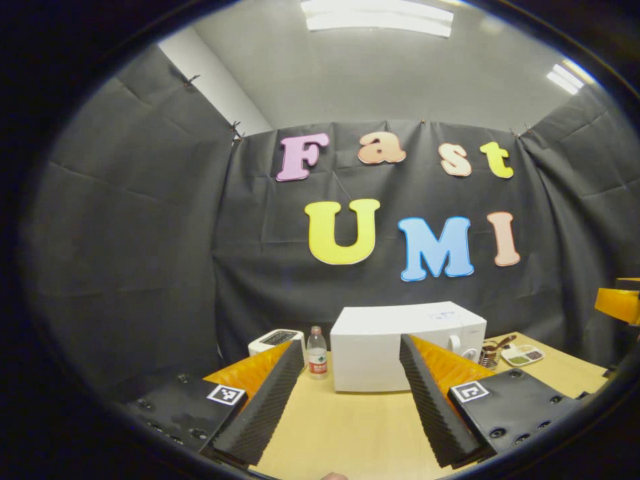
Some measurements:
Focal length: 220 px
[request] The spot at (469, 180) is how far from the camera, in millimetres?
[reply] Somewhere near 916 millimetres.
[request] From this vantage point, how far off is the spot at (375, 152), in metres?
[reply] That's 1.061 metres.
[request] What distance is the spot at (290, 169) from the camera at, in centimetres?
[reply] About 115.5 centimetres from the camera.
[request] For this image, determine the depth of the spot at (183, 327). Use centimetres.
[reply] I'd estimate 75.3 centimetres.
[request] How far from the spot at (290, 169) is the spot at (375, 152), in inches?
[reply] Somewhere around 19.3 inches.
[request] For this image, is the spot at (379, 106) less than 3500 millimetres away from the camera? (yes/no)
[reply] Yes.
